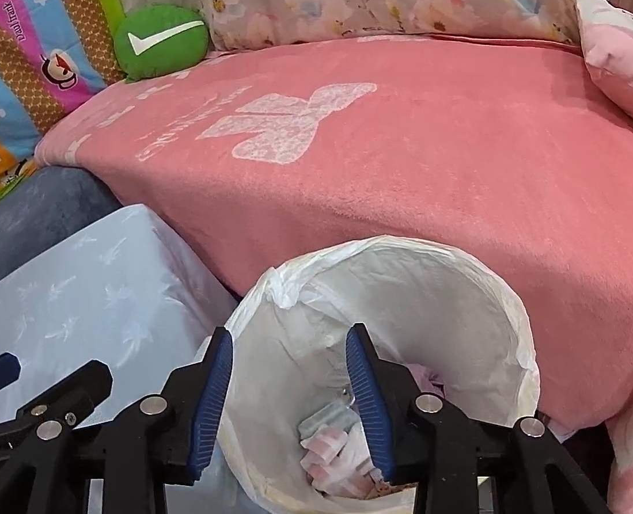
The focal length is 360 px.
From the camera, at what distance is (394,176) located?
0.36 meters

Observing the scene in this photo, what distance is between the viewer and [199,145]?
19.57 inches

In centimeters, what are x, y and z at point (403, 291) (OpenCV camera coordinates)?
(8.9, 3.5, 35.8)

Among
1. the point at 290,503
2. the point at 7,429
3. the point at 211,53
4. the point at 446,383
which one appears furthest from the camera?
the point at 211,53

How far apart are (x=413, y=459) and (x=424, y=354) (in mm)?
346

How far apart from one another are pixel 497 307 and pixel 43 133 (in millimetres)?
1291

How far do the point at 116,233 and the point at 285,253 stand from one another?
0.26 metres

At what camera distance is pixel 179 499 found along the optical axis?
0.20 meters

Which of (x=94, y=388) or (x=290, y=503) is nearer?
(x=94, y=388)

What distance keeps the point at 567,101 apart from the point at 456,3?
432 millimetres

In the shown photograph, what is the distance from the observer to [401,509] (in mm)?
168

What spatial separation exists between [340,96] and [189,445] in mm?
565

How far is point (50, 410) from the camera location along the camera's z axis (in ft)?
0.30

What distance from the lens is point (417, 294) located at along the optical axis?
352 millimetres

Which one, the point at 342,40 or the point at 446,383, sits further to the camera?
the point at 342,40

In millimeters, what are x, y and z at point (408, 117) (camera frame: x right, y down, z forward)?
(128, -190, 451)

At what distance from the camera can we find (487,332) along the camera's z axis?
0.29 m

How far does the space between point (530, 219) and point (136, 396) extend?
0.39m

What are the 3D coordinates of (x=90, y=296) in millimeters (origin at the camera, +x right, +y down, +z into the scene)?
(-276, 50, 374)

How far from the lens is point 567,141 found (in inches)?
13.72

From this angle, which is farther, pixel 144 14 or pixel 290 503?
pixel 144 14

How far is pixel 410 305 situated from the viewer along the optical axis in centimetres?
36.6

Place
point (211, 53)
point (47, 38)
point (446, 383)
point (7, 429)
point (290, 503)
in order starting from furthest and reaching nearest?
point (211, 53) > point (47, 38) > point (446, 383) > point (290, 503) > point (7, 429)
